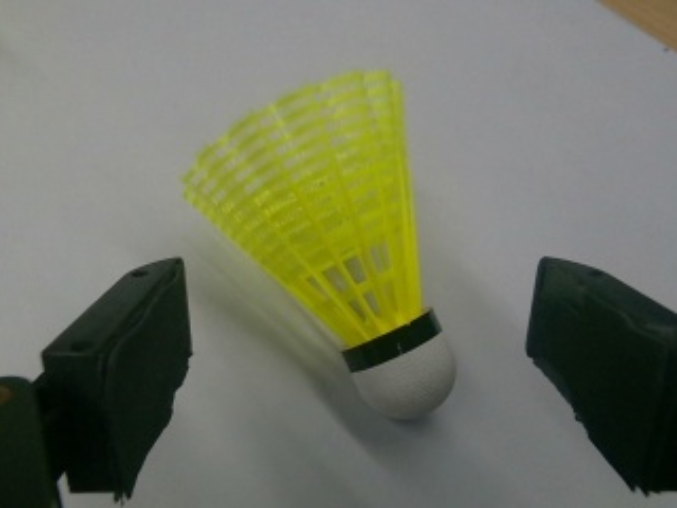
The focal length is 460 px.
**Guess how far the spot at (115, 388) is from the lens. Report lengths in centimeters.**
6.2 centimetres

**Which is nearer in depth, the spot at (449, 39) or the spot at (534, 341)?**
The spot at (534, 341)

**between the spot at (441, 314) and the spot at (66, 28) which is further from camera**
The spot at (66, 28)

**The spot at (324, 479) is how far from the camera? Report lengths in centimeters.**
11.6 centimetres

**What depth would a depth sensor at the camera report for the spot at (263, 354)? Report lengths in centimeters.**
12.7 centimetres

